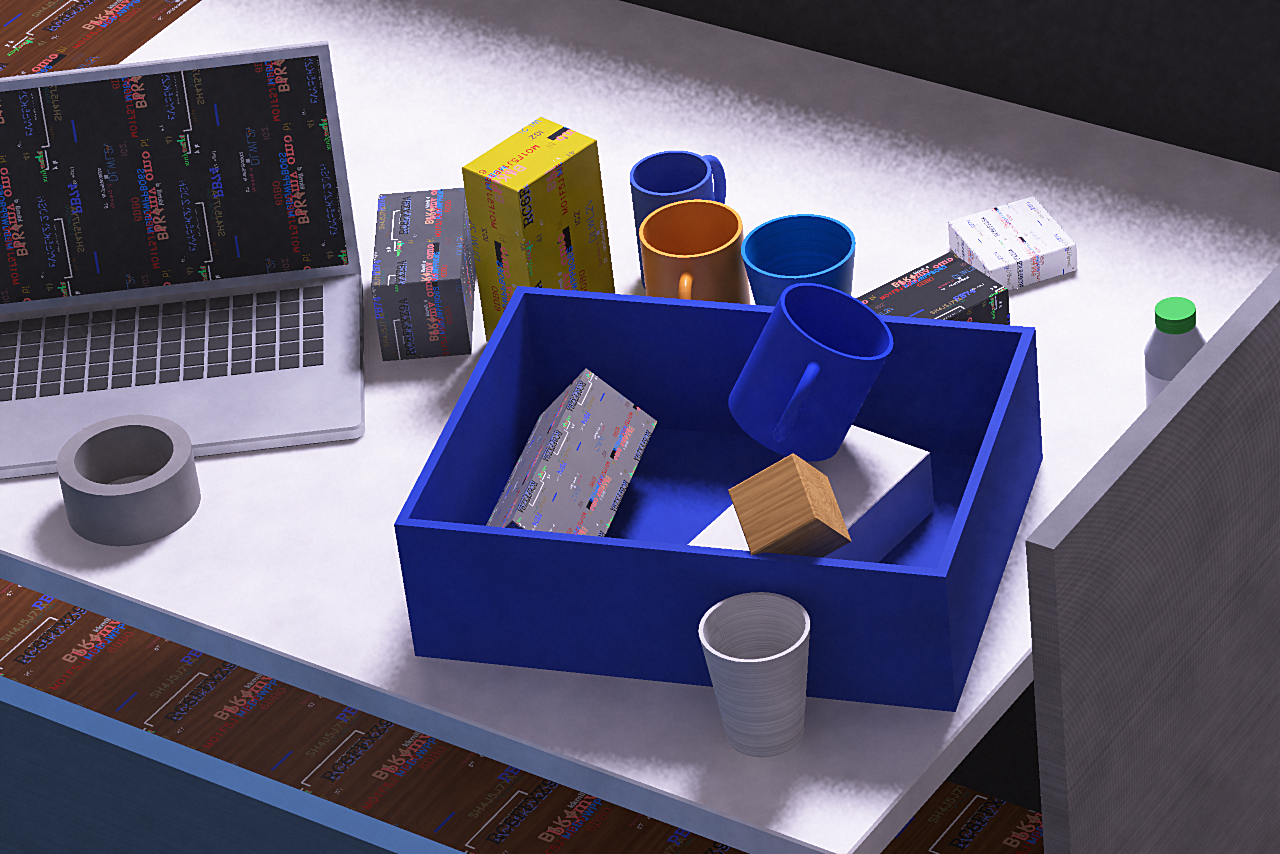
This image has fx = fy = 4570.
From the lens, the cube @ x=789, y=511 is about 10.4 feet away.
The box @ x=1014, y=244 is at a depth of 11.8 feet.
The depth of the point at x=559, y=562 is 10.5 feet.
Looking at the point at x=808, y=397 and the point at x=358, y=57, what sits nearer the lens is the point at x=808, y=397.
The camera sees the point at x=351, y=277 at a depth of 12.1 feet.
